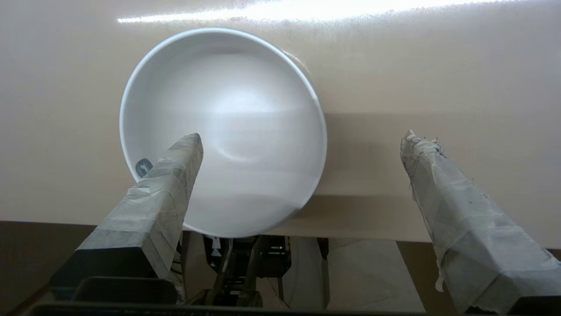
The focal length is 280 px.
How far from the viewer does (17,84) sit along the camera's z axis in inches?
8.81

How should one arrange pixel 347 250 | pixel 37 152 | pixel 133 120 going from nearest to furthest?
pixel 133 120 → pixel 37 152 → pixel 347 250

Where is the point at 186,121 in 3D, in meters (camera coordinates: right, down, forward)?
(-0.065, -0.026, 0.193)

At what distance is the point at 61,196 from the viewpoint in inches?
9.88

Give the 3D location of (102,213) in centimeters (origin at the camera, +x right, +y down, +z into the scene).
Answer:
(-16.0, 4.8, 25.2)

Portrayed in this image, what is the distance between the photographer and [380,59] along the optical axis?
18.8 centimetres

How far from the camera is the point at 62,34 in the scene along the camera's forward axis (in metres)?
0.207

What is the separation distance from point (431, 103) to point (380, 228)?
102 millimetres

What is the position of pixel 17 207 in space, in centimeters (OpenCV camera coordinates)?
(-24.6, 4.4, 26.1)

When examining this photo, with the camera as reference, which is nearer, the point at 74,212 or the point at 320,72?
the point at 320,72

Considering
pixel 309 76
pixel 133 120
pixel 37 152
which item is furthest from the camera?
pixel 37 152

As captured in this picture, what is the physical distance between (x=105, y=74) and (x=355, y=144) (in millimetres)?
195

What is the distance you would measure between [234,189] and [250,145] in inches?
1.38

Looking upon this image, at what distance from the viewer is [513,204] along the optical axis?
0.678 ft

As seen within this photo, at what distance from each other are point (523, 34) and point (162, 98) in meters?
0.228

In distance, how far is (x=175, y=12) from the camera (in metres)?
0.193

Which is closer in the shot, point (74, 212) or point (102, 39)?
point (102, 39)

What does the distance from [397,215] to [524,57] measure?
133 millimetres

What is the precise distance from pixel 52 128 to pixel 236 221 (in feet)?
0.592

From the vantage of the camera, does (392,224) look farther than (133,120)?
Yes

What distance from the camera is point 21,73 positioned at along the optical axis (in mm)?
220

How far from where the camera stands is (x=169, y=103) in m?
0.178

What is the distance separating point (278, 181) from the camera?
19.4 centimetres
